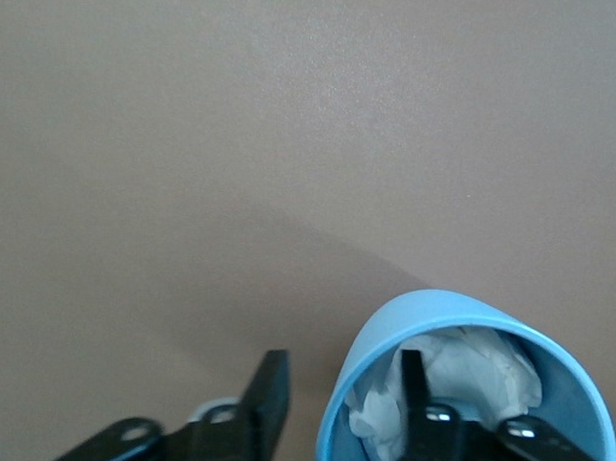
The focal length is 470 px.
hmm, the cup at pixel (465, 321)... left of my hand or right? right
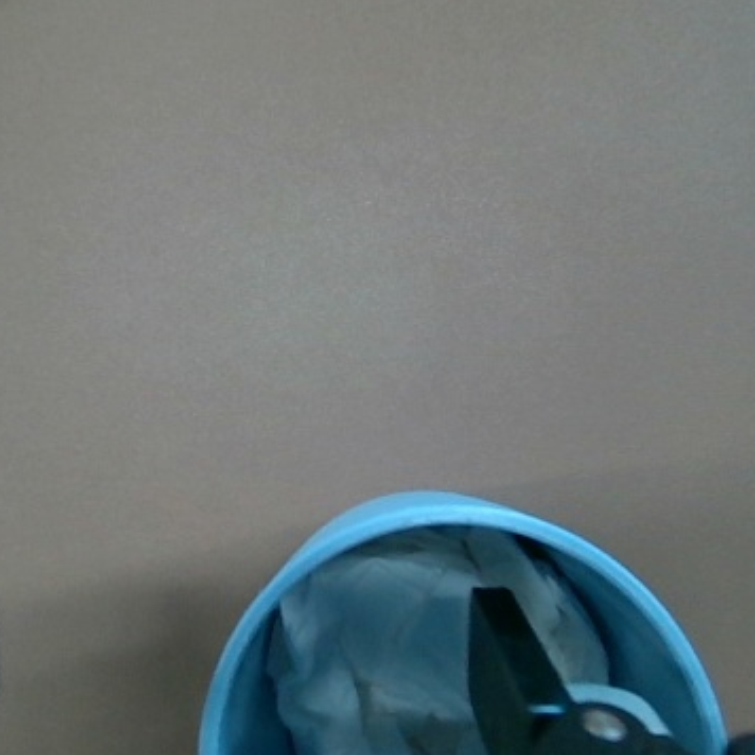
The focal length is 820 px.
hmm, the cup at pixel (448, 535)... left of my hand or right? right
